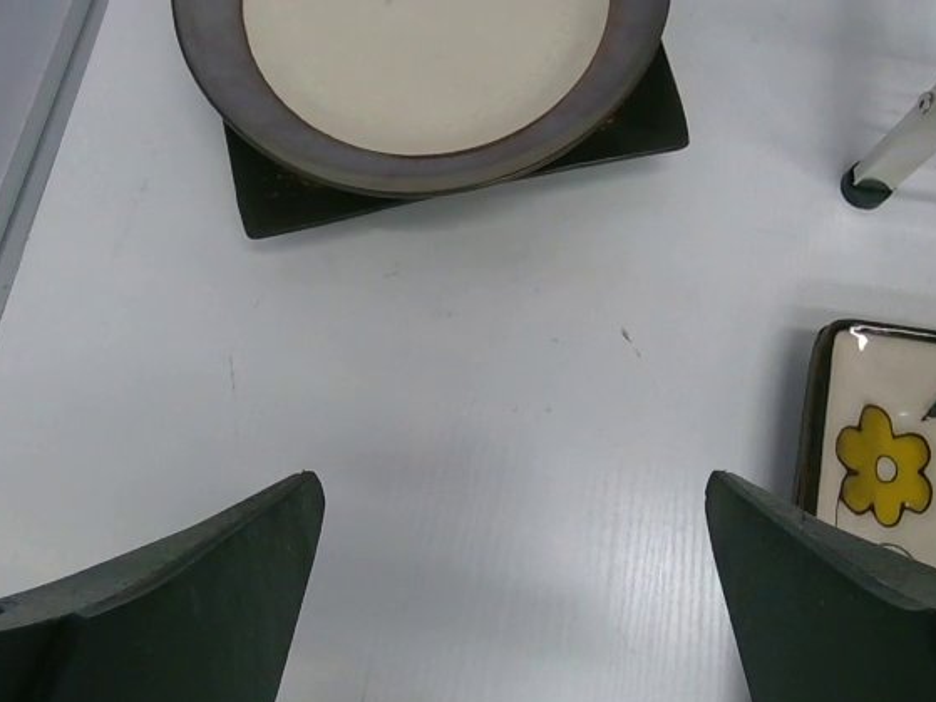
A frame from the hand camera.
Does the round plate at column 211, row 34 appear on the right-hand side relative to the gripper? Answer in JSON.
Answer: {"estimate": false}
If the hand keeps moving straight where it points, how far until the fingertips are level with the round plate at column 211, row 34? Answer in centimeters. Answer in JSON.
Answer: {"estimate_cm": 23.3}
